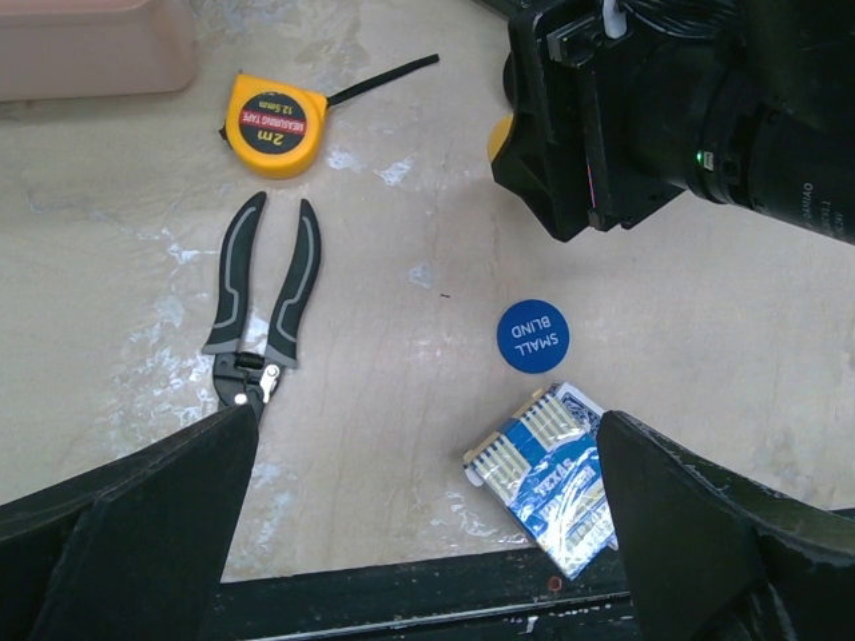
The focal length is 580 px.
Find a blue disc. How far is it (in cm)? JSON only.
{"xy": [532, 326], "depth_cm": 38.3}
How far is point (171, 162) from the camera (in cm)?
35.8
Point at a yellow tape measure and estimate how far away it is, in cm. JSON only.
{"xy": [271, 130], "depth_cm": 35.0}
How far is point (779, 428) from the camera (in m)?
0.408
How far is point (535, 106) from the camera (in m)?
0.228
